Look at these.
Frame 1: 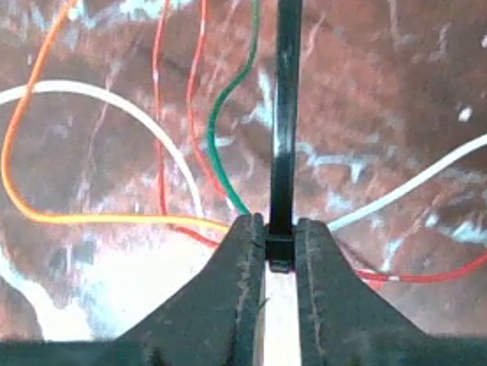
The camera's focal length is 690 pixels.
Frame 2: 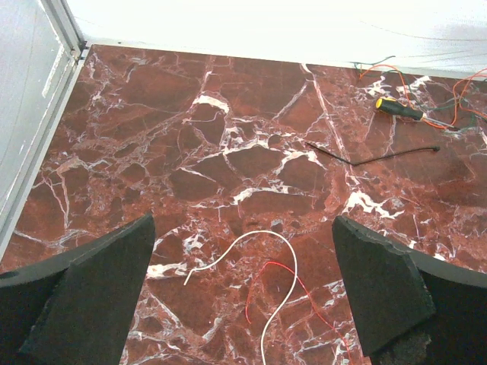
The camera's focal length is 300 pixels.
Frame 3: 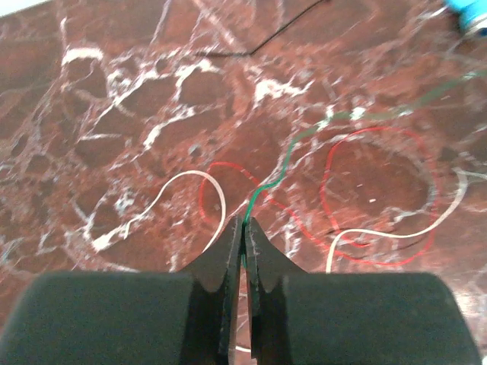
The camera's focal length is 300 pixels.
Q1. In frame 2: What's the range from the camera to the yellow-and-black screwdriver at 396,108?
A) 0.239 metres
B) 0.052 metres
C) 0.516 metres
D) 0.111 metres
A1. C

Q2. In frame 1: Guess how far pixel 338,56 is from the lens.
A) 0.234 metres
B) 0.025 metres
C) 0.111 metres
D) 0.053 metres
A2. A

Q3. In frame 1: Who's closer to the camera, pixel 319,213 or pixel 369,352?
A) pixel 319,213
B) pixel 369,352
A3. B

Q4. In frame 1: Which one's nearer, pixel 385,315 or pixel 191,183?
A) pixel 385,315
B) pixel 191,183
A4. A

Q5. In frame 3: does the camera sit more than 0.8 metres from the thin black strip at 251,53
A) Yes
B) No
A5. B

